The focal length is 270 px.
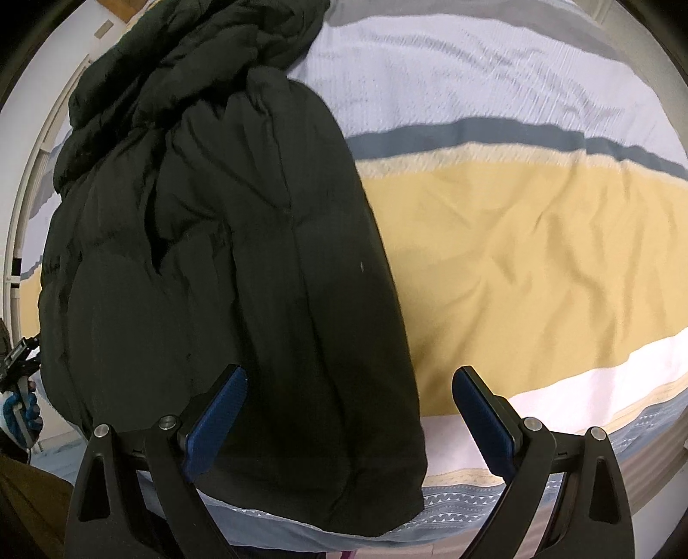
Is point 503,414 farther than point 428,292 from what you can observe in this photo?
No

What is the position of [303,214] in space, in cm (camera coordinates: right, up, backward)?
(-2.2, 3.7, -11.8)

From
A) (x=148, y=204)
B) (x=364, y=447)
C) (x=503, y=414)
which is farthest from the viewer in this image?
(x=148, y=204)

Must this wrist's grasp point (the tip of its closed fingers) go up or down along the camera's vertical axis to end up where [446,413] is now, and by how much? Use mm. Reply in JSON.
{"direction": "down", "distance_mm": 35}

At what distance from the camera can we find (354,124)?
16.3 centimetres

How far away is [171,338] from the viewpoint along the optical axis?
0.462ft

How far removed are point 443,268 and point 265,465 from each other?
0.516 ft

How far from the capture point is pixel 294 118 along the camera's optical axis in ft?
0.40

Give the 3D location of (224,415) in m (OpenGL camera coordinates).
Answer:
(-0.047, -0.045, -0.083)

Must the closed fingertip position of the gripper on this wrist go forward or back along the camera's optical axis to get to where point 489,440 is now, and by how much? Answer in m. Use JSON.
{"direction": "back", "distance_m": 0.059}

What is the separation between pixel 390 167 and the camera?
6.27 inches

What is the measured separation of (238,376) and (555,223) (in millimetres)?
220

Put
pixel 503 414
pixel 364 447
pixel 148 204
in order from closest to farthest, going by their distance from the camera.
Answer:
pixel 503 414, pixel 364 447, pixel 148 204

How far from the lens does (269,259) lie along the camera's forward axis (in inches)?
4.98

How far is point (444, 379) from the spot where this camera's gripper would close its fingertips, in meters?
0.06

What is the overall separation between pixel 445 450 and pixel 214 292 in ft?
0.56

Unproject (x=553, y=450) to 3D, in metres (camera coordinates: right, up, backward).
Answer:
(0.058, -0.045, -0.048)

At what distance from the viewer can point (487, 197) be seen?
15.6 centimetres

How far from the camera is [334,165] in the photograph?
11.7 centimetres

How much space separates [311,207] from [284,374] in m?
0.08

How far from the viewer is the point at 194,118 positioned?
14.5 centimetres

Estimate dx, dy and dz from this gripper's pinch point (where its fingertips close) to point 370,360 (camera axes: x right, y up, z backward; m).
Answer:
(0.008, 0.008, 0.018)

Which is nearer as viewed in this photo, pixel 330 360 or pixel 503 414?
pixel 503 414

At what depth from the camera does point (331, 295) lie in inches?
4.54

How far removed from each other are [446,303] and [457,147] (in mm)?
107

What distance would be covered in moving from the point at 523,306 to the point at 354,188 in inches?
5.23

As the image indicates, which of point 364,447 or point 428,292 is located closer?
point 364,447
